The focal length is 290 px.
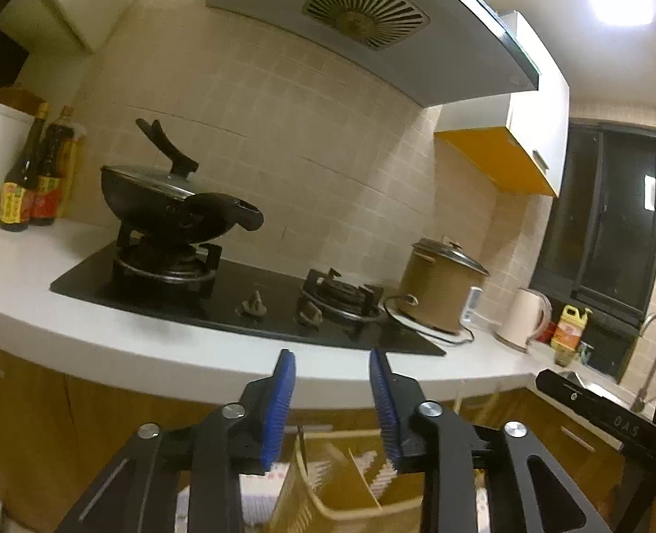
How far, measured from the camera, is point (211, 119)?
705 millimetres

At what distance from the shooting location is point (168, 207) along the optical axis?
1.238 feet

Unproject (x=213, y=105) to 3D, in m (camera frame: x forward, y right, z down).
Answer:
(0.695, -0.334, -0.473)

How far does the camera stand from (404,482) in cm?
22.1

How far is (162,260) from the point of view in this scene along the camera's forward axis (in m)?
0.466

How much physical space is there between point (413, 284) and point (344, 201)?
354mm

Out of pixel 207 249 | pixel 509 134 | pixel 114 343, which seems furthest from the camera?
pixel 509 134

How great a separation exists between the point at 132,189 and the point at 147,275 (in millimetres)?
147

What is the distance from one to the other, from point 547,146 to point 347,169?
84.6 centimetres

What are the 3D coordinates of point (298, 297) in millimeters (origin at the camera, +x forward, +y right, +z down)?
(618, -63, 68)

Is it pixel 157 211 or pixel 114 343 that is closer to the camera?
pixel 114 343

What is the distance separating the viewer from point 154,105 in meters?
0.620

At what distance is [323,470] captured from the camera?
0.595 feet

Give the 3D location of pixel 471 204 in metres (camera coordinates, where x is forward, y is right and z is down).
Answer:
(1.195, 0.662, -0.298)

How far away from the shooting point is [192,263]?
52.3cm

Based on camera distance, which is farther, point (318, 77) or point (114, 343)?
point (318, 77)

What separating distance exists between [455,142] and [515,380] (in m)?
0.914

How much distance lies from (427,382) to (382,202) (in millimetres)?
717

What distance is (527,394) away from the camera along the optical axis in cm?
65.4

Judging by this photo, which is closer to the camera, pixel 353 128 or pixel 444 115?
pixel 353 128

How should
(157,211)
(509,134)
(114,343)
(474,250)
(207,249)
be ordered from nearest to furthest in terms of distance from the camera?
(114,343), (157,211), (207,249), (509,134), (474,250)

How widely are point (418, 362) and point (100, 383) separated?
0.497 m

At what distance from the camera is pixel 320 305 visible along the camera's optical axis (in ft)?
2.024
